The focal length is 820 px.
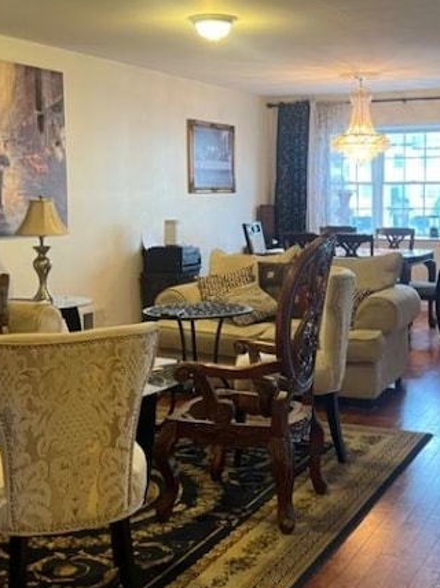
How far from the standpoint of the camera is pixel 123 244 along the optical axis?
23.4ft

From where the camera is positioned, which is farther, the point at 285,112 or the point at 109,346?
the point at 285,112

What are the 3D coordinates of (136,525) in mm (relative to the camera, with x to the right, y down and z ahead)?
(-328, 923, 3430)

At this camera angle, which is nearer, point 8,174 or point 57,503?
point 57,503

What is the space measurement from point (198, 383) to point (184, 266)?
3.84 meters

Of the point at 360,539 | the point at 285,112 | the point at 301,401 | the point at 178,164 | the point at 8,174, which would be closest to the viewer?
the point at 360,539

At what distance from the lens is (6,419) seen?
234 cm

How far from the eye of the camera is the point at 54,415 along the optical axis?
236cm

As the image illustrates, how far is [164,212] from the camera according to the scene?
7655mm

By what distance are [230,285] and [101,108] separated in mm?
1974

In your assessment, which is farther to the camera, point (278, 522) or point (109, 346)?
point (278, 522)

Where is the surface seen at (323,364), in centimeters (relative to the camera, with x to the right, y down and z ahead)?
(50, 34, 397)

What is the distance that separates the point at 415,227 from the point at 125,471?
283 inches

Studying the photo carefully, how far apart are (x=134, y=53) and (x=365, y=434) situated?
11.8 ft

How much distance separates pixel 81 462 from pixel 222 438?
1.04 metres

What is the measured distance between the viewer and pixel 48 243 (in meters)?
6.28

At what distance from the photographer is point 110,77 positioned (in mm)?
6853

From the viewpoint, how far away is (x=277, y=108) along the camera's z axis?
940 cm

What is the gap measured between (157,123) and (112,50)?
3.97 ft

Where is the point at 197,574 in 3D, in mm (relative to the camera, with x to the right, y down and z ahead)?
(-74, 979, 2986)

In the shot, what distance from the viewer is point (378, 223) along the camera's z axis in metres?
9.34

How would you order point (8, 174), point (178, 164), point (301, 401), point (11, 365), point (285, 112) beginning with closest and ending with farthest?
1. point (11, 365)
2. point (301, 401)
3. point (8, 174)
4. point (178, 164)
5. point (285, 112)

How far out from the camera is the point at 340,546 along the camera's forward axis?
3185 millimetres
